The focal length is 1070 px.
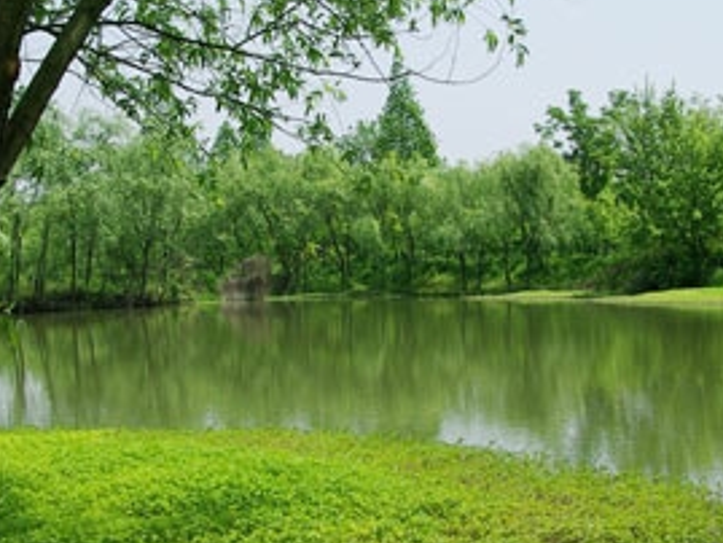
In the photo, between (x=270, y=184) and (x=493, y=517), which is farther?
(x=270, y=184)

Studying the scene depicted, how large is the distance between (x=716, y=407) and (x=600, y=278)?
4302 cm

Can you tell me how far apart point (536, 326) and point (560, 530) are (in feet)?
82.9

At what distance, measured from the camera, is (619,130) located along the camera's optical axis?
64.3 m

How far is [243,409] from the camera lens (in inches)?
672

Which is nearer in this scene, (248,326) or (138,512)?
(138,512)

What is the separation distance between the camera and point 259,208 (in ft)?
208

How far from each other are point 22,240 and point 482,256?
26957 mm

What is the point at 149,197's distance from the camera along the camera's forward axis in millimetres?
51564

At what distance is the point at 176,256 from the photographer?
58511 mm

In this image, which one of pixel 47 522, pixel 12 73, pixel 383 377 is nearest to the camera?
pixel 12 73

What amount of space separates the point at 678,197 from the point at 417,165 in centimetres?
5019

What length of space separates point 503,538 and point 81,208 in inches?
1788

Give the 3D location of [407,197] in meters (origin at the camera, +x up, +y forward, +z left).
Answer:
(4.26, 61.52, -2.64)

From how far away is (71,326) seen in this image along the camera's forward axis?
41.7 metres

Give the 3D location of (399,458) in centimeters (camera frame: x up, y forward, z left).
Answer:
(-203, 1158, -41)

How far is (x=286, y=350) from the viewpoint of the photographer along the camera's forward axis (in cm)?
2764

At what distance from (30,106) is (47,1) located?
2617mm

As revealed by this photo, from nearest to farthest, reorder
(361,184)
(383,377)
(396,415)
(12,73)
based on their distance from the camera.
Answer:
(12,73) < (361,184) < (396,415) < (383,377)

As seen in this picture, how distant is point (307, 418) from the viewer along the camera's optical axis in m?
15.8

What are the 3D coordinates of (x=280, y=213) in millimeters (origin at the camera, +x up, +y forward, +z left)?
(3452, 63810, 4821)

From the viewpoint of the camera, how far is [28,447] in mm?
12220

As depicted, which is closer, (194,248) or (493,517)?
(493,517)
